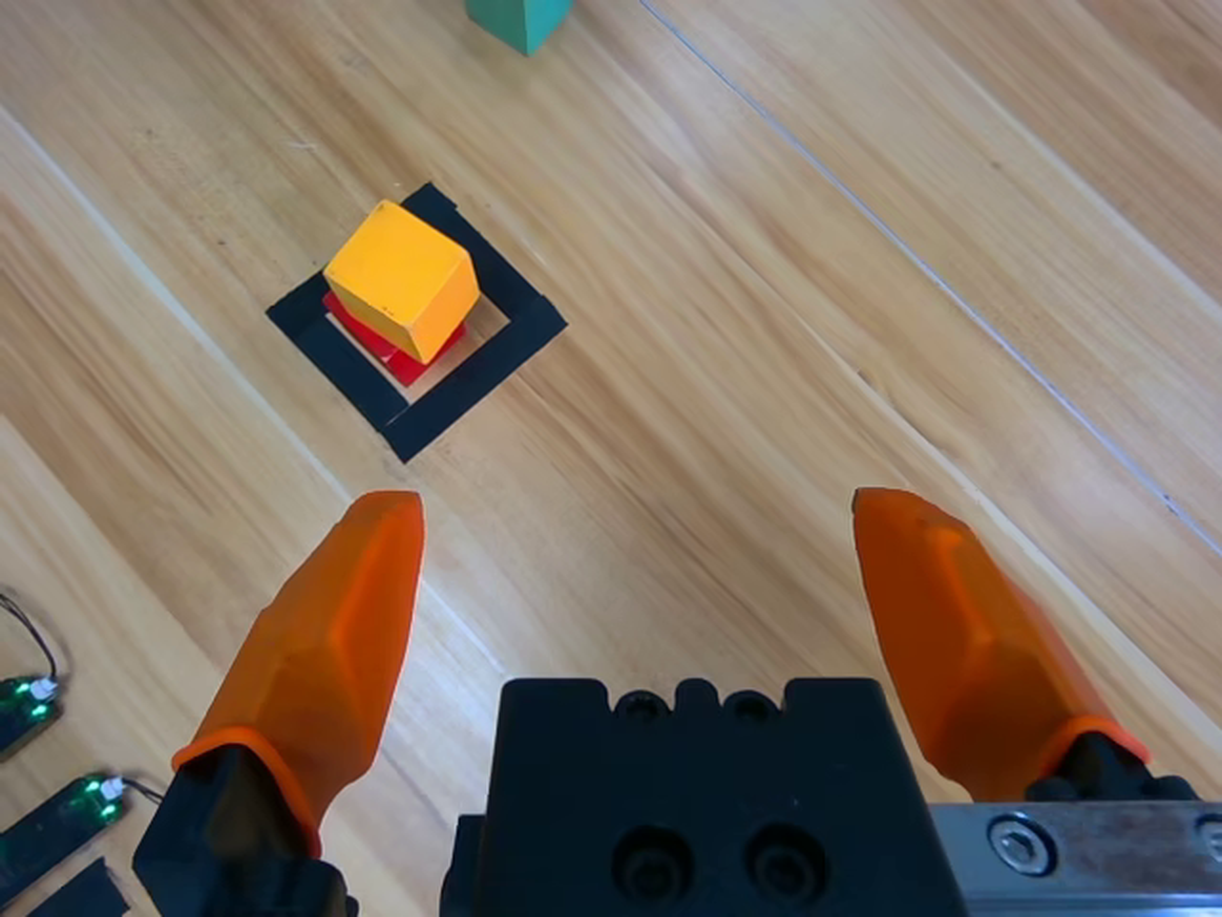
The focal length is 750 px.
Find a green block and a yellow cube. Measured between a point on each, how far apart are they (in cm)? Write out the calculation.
Green block: at (531, 27), depth ≈ 37.6 cm
Yellow cube: at (401, 276), depth ≈ 27.9 cm
Gap in the image plane ≈ 15.7 cm
Depth gap = 37.6 - 27.9 = 9.7 cm
Straight-line distance = √(gap in the image plane² + depth gap²) = √(15.7² + 9.7²) = 18.5 cm
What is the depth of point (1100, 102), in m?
0.401
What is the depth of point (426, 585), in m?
0.337
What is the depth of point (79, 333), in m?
0.349
